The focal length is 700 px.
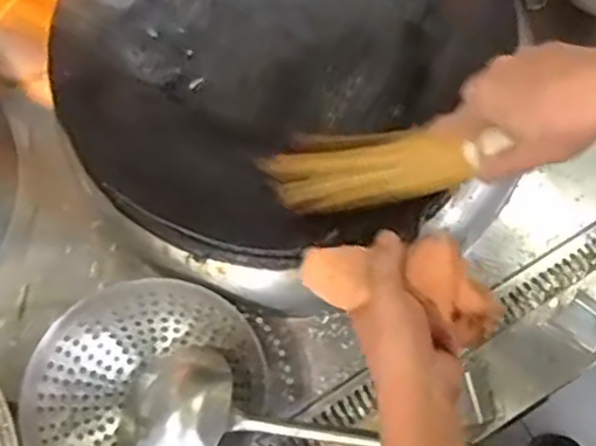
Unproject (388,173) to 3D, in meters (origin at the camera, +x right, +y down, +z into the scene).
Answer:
(0.077, -0.041, 0.580)

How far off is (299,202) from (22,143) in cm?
45.4

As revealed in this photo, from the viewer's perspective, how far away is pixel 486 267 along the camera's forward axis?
0.779 meters

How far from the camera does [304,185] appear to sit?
63.2 cm

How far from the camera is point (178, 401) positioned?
715mm

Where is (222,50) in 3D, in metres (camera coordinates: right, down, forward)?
(-0.073, -0.179, 0.759)

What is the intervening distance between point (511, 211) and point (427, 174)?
10.86 inches

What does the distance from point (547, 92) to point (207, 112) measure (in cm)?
41.0

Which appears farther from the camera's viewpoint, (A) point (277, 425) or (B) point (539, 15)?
(B) point (539, 15)

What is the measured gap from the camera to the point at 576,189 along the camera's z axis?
30.91 inches

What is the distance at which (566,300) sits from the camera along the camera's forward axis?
69.8 centimetres

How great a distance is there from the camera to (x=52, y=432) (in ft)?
2.425

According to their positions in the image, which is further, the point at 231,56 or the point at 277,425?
the point at 231,56

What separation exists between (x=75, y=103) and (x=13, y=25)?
0.301 ft

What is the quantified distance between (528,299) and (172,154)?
1.355 feet

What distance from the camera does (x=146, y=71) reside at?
76.6cm

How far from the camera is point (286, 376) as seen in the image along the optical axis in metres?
0.785

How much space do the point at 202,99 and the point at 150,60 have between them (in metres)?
0.066

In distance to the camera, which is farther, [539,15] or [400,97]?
[539,15]

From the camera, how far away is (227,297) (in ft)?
2.479

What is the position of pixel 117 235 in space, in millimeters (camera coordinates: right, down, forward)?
(-194, 14, 831)
